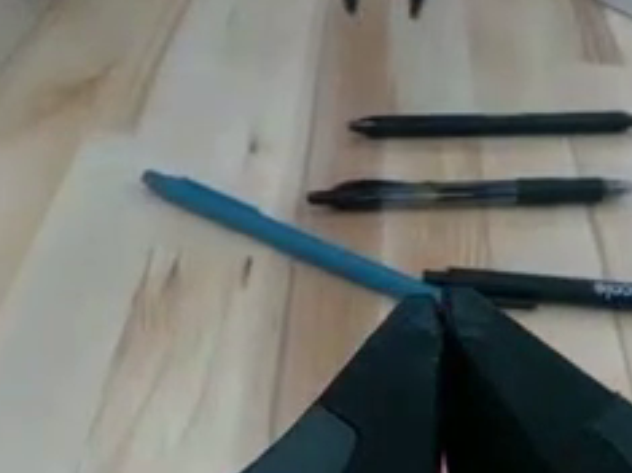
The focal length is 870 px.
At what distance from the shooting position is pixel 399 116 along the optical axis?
40.2 centimetres

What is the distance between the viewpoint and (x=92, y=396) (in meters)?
0.283

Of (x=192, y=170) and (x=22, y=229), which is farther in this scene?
(x=192, y=170)

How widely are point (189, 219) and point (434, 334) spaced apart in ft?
0.878

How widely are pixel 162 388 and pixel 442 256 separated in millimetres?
121

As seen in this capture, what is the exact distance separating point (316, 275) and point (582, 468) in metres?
0.269

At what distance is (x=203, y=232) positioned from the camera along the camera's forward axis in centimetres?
34.5

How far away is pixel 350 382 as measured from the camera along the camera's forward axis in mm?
79

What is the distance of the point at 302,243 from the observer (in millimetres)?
336

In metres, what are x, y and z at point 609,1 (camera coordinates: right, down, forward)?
(0.180, -0.145, 0.519)

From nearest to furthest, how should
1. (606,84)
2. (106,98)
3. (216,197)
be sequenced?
1. (216,197)
2. (106,98)
3. (606,84)

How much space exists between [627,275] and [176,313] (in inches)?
6.93

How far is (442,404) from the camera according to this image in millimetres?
79

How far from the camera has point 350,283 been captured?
0.330 m

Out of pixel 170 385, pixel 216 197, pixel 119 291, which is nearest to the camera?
pixel 170 385

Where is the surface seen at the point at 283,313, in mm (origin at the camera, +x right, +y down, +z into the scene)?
(-11, 27, 316)

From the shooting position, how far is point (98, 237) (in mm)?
338

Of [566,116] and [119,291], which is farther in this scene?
[566,116]

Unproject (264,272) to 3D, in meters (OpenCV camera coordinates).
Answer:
(-0.019, 0.013, 0.330)

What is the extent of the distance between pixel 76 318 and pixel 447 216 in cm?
15.2

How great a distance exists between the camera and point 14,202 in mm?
350

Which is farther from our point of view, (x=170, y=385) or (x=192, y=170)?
(x=192, y=170)

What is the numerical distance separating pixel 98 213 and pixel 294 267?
8.2 centimetres
